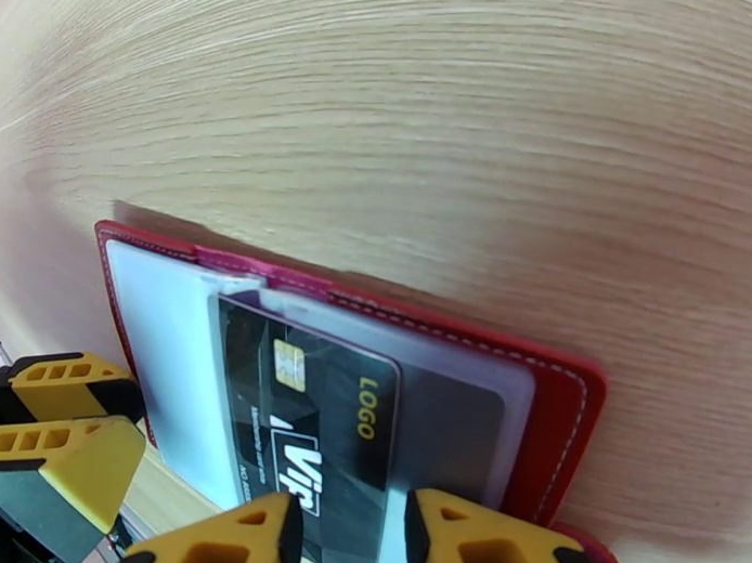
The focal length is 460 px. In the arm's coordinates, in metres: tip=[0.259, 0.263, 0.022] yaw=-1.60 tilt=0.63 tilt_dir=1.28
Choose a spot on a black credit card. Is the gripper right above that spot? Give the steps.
Black credit card: pixel (322, 420)
Going straight down, the gripper lands at: (378, 492)
Error right in the image ≈ -0.014 m
Error up in the image ≈ 0.015 m
Image right, in the arm's axes = (cos(yaw), sin(yaw)) = (cos(-1.60), sin(-1.60)) = (-0.029, -1.000)
Image up, in the arm's axes = (-sin(yaw), cos(yaw)) = (1.000, -0.029)
Move = error right * image right + error up * image up = -0.014 * (-0.029, -1.000) + 0.015 * (1.000, -0.029) = (0.015, 0.014) m
Goal = tip + move = (0.259, 0.263) + (0.015, 0.014) = (0.274, 0.277) m
Distance to move = sqrt(0.015^2 + 0.014^2) = 0.021 m
Lined up (within 0.02 m)? 0.021 >= 0.02, so no
